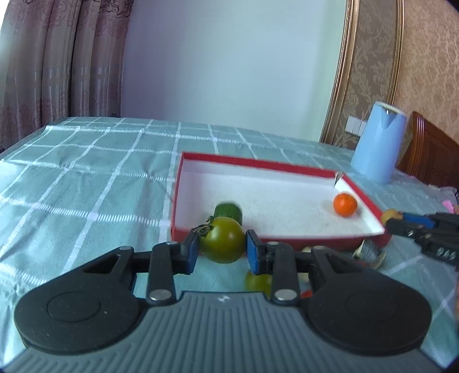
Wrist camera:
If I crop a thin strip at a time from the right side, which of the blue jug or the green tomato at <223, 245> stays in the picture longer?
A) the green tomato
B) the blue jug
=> A)
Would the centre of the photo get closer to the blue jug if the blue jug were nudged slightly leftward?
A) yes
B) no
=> A)
